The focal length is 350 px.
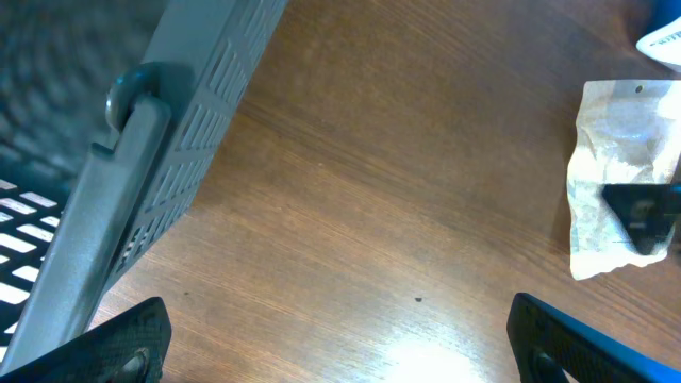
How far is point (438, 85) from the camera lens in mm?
382

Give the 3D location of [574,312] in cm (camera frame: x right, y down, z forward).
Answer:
(29.1, 15.1, 43.0)

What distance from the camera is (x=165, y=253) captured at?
36.8cm

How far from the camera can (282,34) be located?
0.358 metres

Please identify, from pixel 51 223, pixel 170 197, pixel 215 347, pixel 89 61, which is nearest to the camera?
pixel 170 197

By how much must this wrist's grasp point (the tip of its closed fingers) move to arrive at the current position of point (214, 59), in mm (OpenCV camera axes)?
(-58, -95, 64)

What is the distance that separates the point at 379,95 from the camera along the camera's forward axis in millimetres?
376

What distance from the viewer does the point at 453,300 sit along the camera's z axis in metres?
0.411

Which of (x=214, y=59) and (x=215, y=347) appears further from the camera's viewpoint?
(x=215, y=347)

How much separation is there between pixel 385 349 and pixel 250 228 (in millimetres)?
213

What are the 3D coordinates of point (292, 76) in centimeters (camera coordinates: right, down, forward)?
(-5.3, -12.2, 36.4)

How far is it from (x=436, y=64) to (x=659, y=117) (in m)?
0.282

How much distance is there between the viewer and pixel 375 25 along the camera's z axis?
0.368 m

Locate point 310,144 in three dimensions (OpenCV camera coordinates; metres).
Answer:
(-0.035, -0.052, 0.373)

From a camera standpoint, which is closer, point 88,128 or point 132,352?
point 132,352

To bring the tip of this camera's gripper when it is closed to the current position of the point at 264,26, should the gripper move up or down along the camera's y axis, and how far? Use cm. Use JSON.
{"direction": "up", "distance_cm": 15.8}

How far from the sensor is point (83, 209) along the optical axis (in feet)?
0.400

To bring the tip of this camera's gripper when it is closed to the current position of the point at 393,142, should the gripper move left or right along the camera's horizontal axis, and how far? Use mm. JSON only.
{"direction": "right", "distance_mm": 57}

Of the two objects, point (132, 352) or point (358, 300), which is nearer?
point (132, 352)

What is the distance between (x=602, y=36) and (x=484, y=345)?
1.284 feet

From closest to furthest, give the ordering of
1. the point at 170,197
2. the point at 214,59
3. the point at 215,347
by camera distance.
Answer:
the point at 214,59 < the point at 170,197 < the point at 215,347

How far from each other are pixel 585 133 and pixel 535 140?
65 millimetres

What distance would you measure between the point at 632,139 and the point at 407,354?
37.3 cm

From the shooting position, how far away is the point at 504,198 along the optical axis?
404mm

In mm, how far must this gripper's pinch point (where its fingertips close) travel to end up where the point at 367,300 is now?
319

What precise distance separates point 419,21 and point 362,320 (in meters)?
0.341

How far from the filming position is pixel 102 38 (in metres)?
0.333
